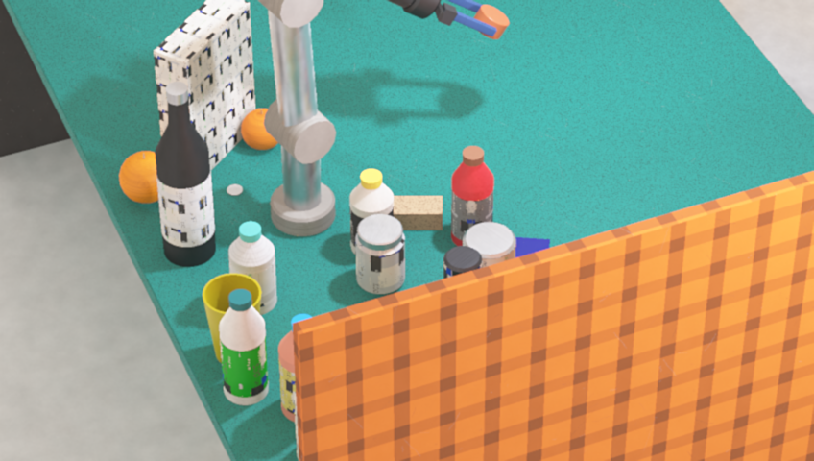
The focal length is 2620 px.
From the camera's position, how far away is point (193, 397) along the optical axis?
4648 mm

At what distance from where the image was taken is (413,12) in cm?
379.0

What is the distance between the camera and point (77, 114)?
4.02m

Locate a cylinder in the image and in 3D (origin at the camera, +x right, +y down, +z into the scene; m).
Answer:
(492, 19), at (0.125, -0.308, 3.831)

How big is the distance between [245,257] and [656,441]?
665 mm

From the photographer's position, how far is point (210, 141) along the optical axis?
3.89m

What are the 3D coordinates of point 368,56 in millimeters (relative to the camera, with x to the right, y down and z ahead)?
(-61, -274, 4125)

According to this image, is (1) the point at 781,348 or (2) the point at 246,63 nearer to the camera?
(1) the point at 781,348

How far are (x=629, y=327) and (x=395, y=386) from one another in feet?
1.00

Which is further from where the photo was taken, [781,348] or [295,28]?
[295,28]

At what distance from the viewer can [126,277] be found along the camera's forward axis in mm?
4876

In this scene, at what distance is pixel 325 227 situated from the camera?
12.532 ft

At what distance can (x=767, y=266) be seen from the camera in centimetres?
318.1

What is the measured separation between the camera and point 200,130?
3.85 metres

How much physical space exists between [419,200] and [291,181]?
195 millimetres

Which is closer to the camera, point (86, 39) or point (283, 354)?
point (283, 354)

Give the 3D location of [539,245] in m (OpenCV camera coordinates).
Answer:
(0.192, 0.022, 3.795)

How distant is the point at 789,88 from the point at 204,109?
3.004 ft
